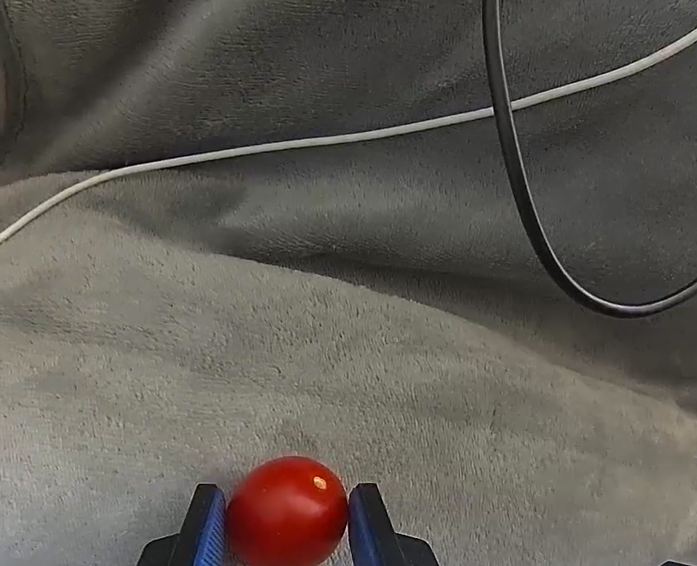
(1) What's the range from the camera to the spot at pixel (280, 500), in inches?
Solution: Looks like 4.2 in.
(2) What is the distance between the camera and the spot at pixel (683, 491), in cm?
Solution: Roughly 20.0 cm from the viewpoint.
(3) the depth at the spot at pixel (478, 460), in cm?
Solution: Maybe 16.1 cm.
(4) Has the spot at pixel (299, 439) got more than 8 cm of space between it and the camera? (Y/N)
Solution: Y.
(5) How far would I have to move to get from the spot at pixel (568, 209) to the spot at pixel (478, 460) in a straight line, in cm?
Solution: Around 9.8 cm.
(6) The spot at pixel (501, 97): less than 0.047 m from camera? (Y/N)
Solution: N.
